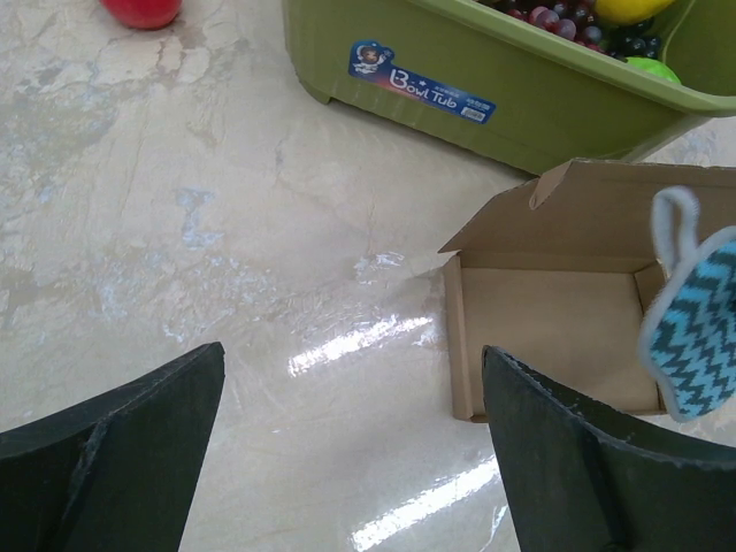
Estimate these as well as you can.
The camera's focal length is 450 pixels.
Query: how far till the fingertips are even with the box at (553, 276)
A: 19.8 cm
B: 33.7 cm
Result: A
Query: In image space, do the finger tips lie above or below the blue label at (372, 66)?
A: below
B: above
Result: A
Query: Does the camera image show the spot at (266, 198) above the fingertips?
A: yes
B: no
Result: A
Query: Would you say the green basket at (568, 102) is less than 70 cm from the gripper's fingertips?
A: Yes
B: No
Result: A
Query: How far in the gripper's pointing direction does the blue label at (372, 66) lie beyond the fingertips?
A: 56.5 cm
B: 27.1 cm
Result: B
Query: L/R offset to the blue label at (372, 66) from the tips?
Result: 0.7 cm to the right.
